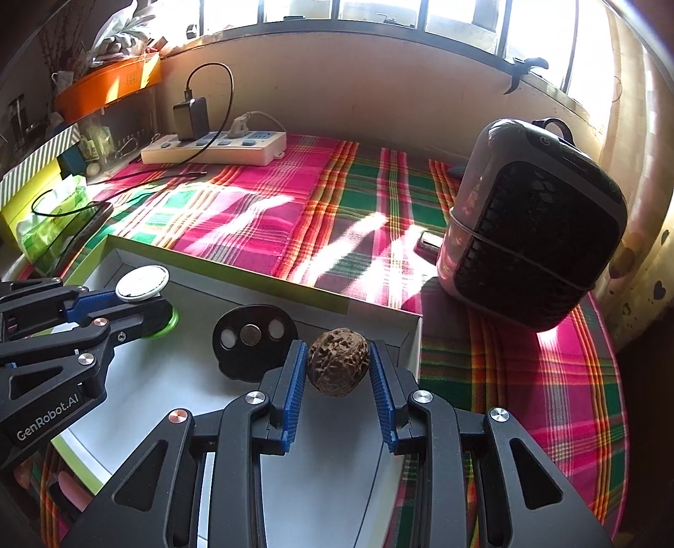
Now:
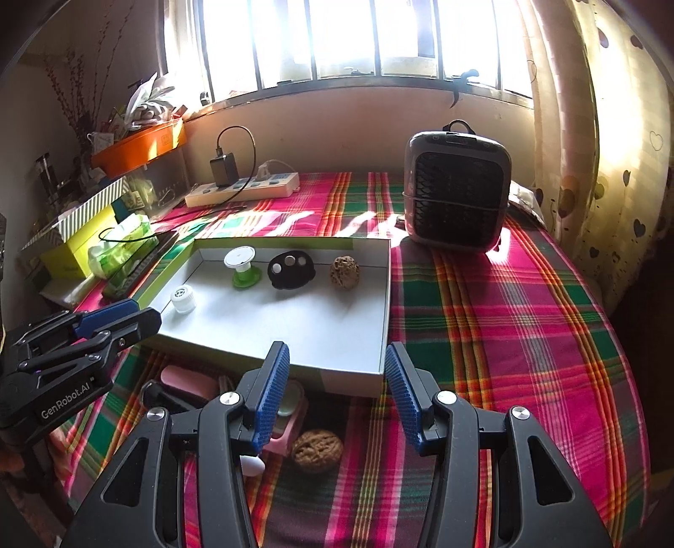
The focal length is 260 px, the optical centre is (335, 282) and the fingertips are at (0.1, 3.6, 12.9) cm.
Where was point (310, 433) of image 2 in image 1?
out of view
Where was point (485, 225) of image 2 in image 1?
[559, 303]
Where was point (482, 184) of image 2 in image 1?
[580, 244]
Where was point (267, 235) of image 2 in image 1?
[215, 232]
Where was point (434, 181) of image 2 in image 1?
[517, 215]
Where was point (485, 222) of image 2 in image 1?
[560, 299]
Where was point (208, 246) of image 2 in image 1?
[125, 248]
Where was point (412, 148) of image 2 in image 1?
[492, 143]
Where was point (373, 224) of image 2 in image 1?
[384, 241]
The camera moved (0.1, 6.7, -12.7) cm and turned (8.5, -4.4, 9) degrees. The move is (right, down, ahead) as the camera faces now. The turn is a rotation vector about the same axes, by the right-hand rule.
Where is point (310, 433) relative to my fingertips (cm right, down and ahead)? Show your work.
Same point in image 1: out of view, so can't triangulate
Depth ≈ 13.2 cm
Right of the camera ≈ -1.5 cm
Down from the camera ≈ 8.7 cm
From the fingertips = (right, down, depth) - fingertips = (-1.5, 8.7, 13.2) - (0.1, 3.6, 12.9) = (-1.6, 5.1, 0.3) cm
Between the fingers? no
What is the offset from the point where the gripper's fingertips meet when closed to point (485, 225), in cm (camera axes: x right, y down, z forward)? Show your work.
Same point in image 1: (559, 303)
Lens distortion: too large to triangulate
Depth ≈ 23.5 cm
Right of the camera ≈ 15.8 cm
Down from the camera ≈ -6.0 cm
From the fingertips = (right, down, depth) - fingertips = (15.8, -6.0, 23.5) - (0.1, 3.6, 12.9) = (15.7, -9.6, 10.6) cm
Between the fingers? no
